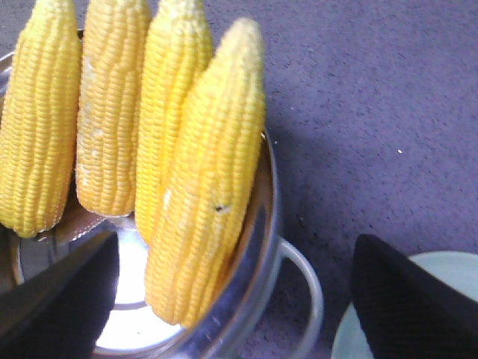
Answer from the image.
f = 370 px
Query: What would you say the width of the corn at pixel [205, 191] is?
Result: The span of the corn at pixel [205, 191] from edge to edge is 4.7 cm.
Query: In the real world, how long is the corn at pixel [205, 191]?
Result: Tip to tip, the corn at pixel [205, 191] measures about 17.6 cm.
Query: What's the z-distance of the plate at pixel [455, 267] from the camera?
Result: Looking through the camera, the plate at pixel [455, 267] is about 29.1 cm away.
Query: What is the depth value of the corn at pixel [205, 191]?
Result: From where the picture was taken, the corn at pixel [205, 191] is about 19.9 cm away.
